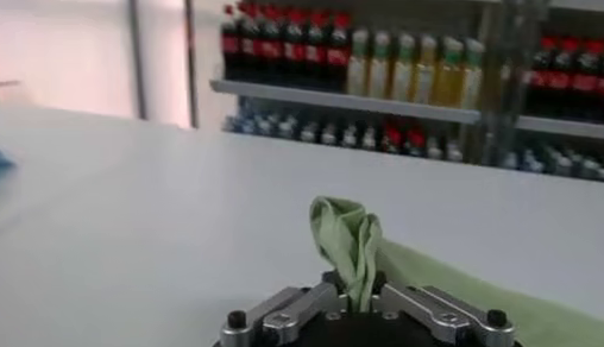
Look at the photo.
Input: how far is it the spot at 387,174 to the spot at 382,82
A) 3.37m
B) 6.98m
C) 0.78m
D) 1.63m
Output: C
Input: I need to know if the spot at 382,82 is closer than 2.3m to the camera.
A) No
B) Yes
Output: B
Input: Depth to the spot at 387,174, please.
A) 0.24m
B) 0.11m
C) 0.52m
Output: C
Input: What's the distance to the spot at 139,56 from the camera position?
A) 2.03m
B) 1.32m
C) 3.12m
Output: A
Input: Which is farther away in this picture, the spot at 85,96 or the spot at 260,61?
A) the spot at 260,61
B) the spot at 85,96
Output: B
Input: Which is closer to where the photo was taken from, the spot at 188,30 or the spot at 138,93?
A) the spot at 138,93
B) the spot at 188,30
Output: B
Input: Find the real distance, not the image one, between the spot at 138,93 and the spot at 85,96.
A) 0.56m
B) 0.22m
C) 0.14m
D) 0.35m
Output: D
